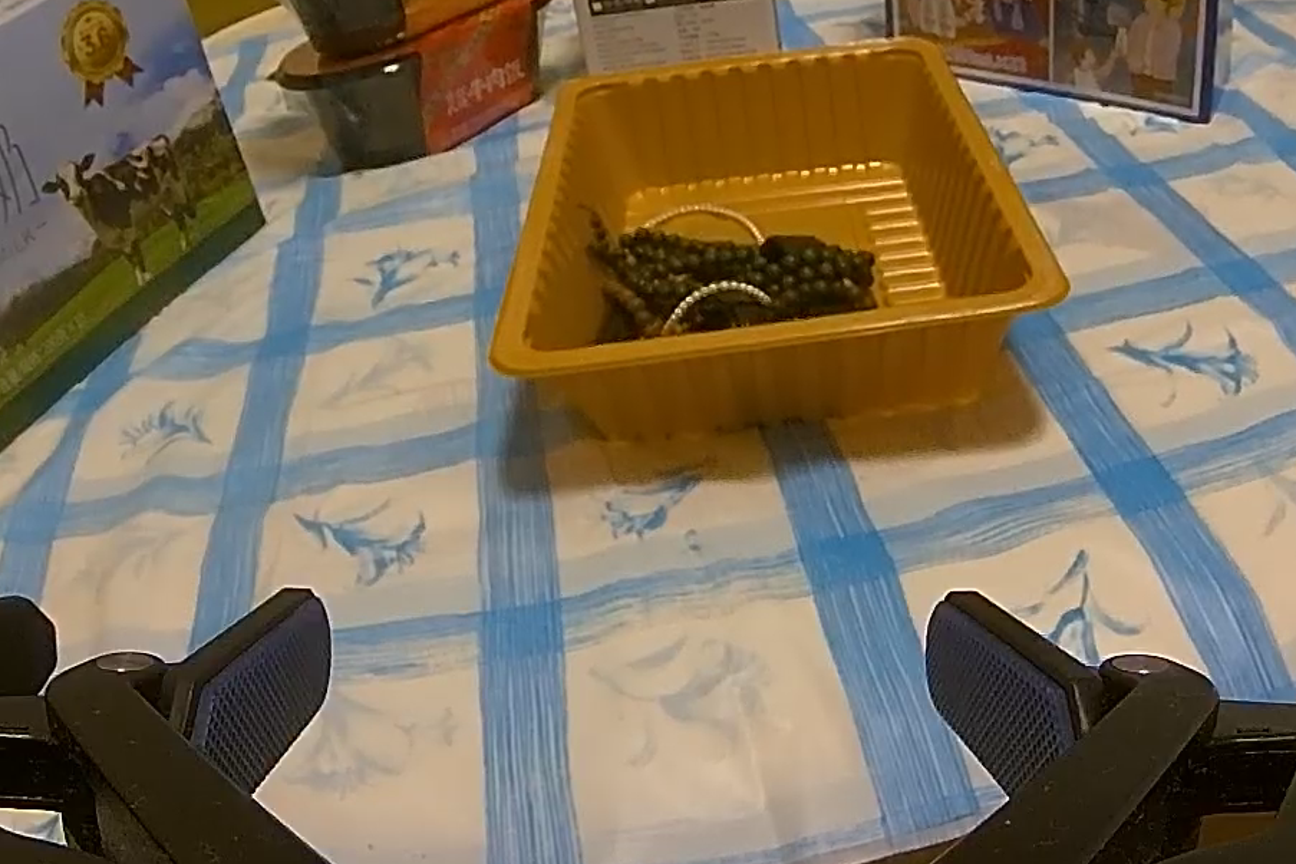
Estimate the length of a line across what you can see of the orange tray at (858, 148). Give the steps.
Real size ≈ 21.3 cm
Edges: (513, 269), (1028, 210)
Size in pixels = √((1028 - 513)² + (269 - 210)²) = 518 px
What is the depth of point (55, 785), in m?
0.080
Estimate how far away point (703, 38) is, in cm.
69.2
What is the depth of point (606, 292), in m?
0.490
